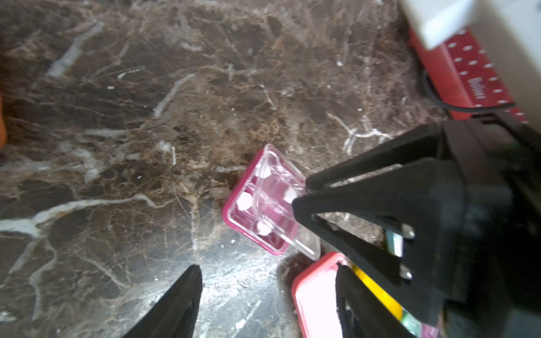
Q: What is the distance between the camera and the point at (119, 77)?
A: 122 millimetres.
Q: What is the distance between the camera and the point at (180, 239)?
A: 142 millimetres.
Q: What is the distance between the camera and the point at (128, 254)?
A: 126 millimetres.
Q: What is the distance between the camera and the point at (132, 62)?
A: 125 millimetres.
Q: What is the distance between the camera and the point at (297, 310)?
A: 176 millimetres.
